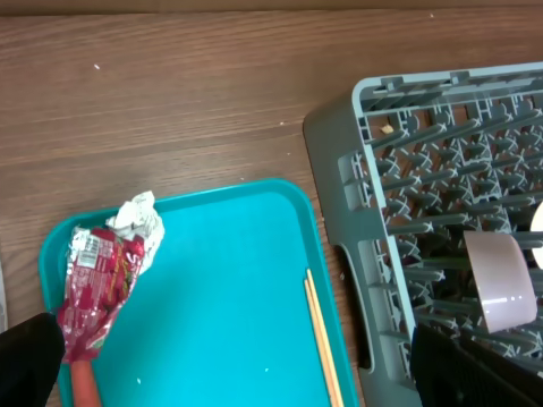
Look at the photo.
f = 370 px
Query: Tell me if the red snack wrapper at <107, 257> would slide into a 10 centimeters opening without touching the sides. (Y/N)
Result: Y
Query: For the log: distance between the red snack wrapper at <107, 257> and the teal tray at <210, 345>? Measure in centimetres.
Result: I get 14.9 centimeters.
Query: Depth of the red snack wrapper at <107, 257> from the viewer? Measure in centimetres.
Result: 35.8 centimeters, roughly.
